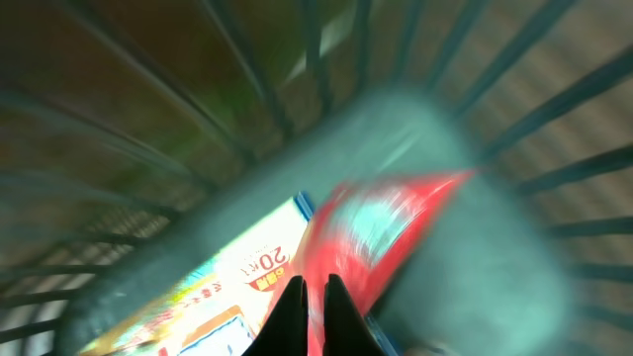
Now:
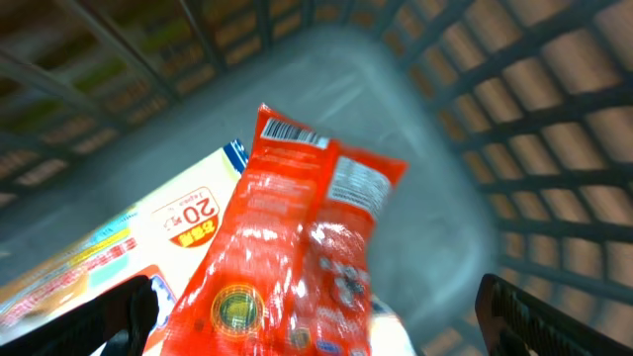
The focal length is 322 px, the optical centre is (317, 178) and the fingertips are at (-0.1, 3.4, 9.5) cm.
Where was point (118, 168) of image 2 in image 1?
[206, 221]
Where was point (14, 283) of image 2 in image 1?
[129, 318]
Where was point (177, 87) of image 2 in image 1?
[254, 153]
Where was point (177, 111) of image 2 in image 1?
[253, 173]
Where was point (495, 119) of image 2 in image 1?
[567, 156]
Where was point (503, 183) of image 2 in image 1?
[586, 223]
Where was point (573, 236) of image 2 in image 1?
out of view
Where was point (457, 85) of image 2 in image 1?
[519, 126]
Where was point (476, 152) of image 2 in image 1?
[550, 192]
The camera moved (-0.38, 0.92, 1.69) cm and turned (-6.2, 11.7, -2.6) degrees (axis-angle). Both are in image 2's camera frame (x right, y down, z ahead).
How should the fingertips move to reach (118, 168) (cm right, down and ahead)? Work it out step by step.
Same point in image 1: (206, 221)
Lens distortion: small
With the camera's turn undone = (206, 221) rotated by (6.2, -11.7, 2.6) degrees = (126, 181)
Parallax in y = 181 - 168 = 13 px
Pixels from centre = 181 - 178 = 3 px
Depth = (focal length · move down - pixels from centre · move ahead) / parallax = (322 · 0.92 - 3 · 1.69) / 13 = (296.24 - 5.07) / 13 = 291.17 / 13 = 22.4 cm
Right of the camera ≈ -14.0 cm
Down from the camera ≈ -0.7 cm
Offset = (right, down, depth) - fingertips = (-14.0, -0.7, 22.4) - (-0.1, 3.4, 9.5) = (-13.9, -4.1, 12.9) cm
Is that point where the fingertips would close? no
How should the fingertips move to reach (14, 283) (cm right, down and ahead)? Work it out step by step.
Same point in image 1: (129, 318)
Lens distortion: small
With the camera's turn undone = (129, 318) rotated by (6.2, -11.7, 2.6) degrees = (32, 286)
Parallax in x = 32 - 14 = 18 px
Pixels from centre = 32 - 317 = -285 px
Depth = (focal length · move right - pixels from centre · move ahead) / parallax = (322 · (-0.38) - (-285) · 1.69) / 18 = (-122.36 - (-481.65)) / 18 = 359.29 / 18 = 20.0 cm
Right of the camera ≈ -19.1 cm
Down from the camera ≈ 6.6 cm
Offset = (right, down, depth) - fingertips = (-19.1, 6.6, 20.0) - (-0.1, 3.4, 9.5) = (-19.0, 3.2, 10.5) cm
Is that point where the fingertips would close? no
